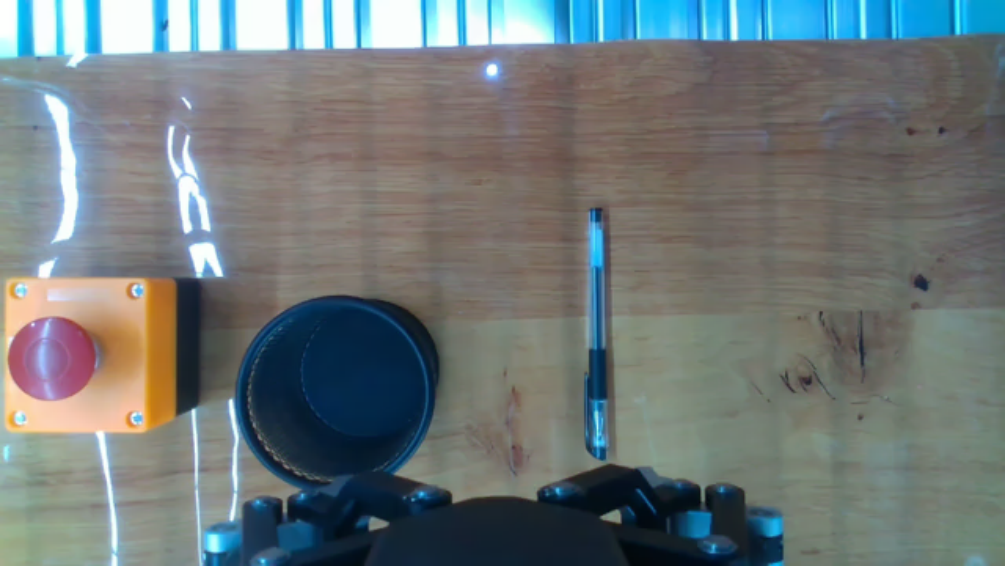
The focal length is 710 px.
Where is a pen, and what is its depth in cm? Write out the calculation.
Position in the image: (594, 382)
Opposite edges: (592, 209), (597, 458)
Size in pixels = sqrt((597 - 592)^2 + (458 - 209)^2) = 249 px
Real size: about 14.3 cm
Distance = focal length * real size / size in pixels = 710 * 14.3 / 249 = 40.8 cm
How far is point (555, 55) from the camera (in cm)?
41.1
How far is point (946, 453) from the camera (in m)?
0.415
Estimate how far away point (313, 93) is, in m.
0.409
